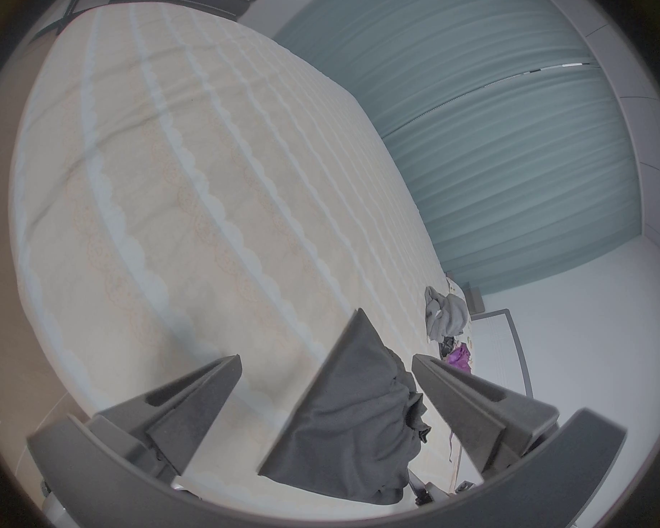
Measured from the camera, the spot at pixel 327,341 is 7.7 inches away.
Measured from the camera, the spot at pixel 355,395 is 6.8 inches away.
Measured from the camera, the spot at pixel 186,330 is 4.0 inches away.
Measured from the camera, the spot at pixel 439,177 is 50.2 inches away.
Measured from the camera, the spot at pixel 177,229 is 4.5 inches away.
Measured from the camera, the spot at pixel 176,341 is 3.7 inches away.
